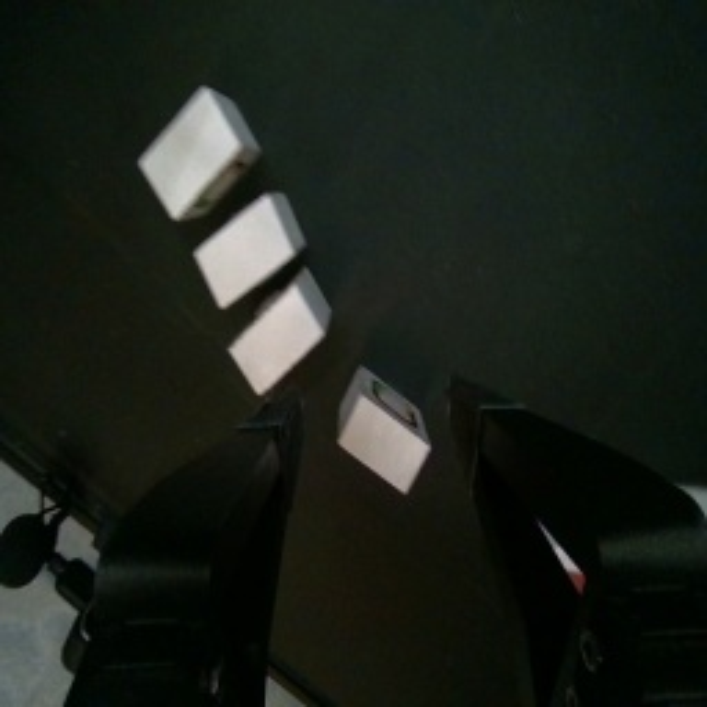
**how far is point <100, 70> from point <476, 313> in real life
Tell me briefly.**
Just about 19.8 cm.

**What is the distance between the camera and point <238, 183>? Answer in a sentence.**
That's 20.7 cm.

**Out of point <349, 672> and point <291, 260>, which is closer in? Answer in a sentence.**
Point <291, 260> is closer.

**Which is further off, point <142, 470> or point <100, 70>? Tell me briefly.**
Point <142, 470>, I'd say.

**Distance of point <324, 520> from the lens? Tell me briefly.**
Maybe 23.7 cm.

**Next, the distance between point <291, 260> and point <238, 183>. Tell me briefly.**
Roughly 3.7 cm.

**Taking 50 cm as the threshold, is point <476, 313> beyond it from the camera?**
No

